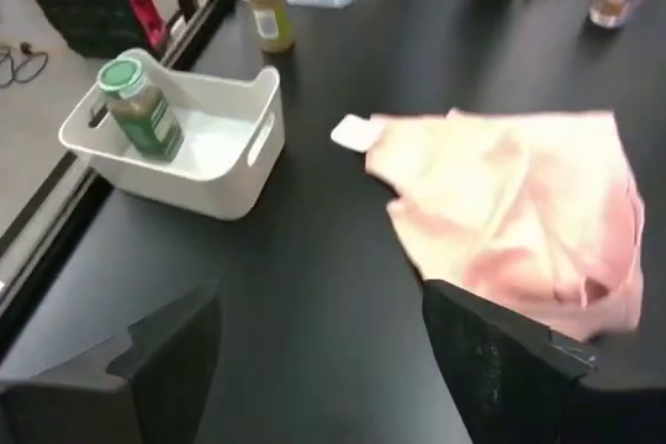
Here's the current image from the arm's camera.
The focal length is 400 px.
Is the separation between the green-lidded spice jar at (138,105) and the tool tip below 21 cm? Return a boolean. False
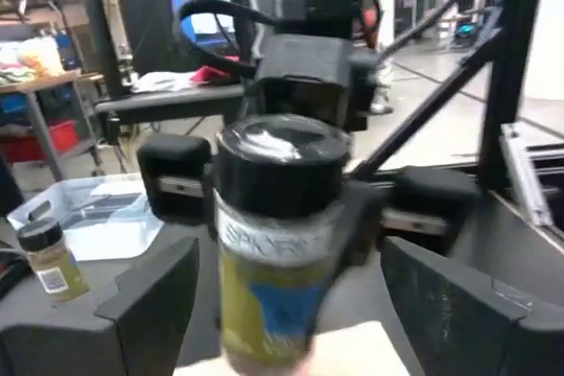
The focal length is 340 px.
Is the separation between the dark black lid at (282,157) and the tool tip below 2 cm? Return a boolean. False
